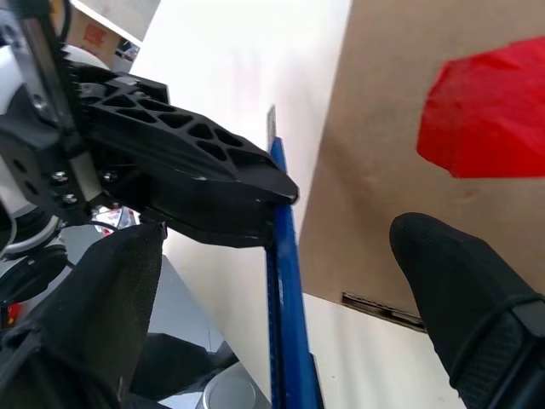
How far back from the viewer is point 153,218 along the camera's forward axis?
0.133 meters

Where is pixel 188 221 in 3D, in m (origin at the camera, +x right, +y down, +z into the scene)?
(-0.028, 0.008, 0.124)

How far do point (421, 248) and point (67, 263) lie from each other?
34.5cm

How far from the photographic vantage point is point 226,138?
0.108 metres

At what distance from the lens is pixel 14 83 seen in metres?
0.118

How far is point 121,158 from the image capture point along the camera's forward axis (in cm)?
11.7

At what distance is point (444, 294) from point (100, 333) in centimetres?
7.1

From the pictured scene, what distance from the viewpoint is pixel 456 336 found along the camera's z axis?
0.225 ft

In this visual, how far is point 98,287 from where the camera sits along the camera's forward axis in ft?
0.203

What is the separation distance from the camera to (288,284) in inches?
3.60

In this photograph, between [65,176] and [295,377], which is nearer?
[295,377]

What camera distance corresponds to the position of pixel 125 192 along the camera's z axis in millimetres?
127

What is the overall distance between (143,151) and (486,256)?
93 millimetres

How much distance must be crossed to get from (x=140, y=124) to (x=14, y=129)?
0.041 m

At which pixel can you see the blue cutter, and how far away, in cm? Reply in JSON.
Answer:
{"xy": [285, 282], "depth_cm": 9.2}

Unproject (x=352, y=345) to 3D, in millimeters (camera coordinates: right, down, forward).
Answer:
(45, 74, 171)

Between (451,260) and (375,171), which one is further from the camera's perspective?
(375,171)
